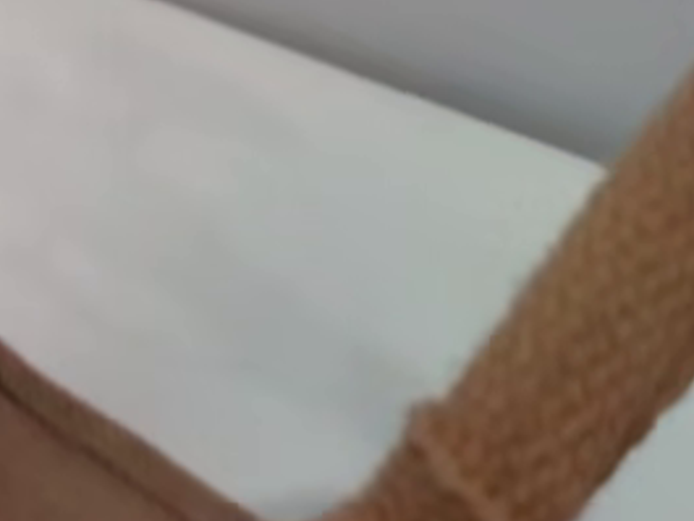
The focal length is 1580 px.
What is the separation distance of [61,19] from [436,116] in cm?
17.6

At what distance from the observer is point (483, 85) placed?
776 millimetres

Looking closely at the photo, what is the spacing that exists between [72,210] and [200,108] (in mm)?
124

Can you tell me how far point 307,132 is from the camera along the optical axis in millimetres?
624

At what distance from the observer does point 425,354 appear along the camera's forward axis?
49.6cm

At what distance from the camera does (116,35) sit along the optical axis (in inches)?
24.75

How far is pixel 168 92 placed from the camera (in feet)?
1.97

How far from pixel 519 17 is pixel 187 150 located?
0.26 metres

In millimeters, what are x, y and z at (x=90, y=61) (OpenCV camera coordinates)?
(-92, -72, 592)

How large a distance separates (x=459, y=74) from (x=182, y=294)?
335 millimetres

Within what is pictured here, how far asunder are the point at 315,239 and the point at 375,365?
0.07 meters

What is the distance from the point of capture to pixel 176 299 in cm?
46.3

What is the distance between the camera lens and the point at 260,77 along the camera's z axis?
25.82 inches

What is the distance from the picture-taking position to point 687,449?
0.52 meters

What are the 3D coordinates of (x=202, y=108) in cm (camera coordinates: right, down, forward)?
(-5.3, -5.6, 60.0)

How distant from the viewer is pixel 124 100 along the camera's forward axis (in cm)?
57.3

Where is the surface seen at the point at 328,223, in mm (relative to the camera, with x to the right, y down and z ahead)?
(-6, -13, 556)
